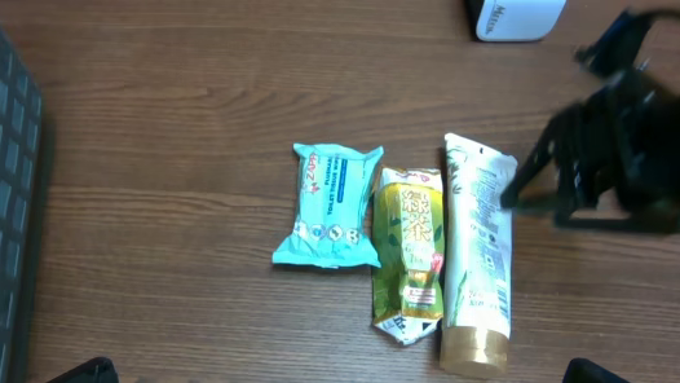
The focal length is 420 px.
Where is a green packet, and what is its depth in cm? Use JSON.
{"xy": [406, 230], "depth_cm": 32.3}
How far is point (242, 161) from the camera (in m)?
0.40
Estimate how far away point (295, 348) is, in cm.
33.3
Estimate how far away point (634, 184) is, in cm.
23.5
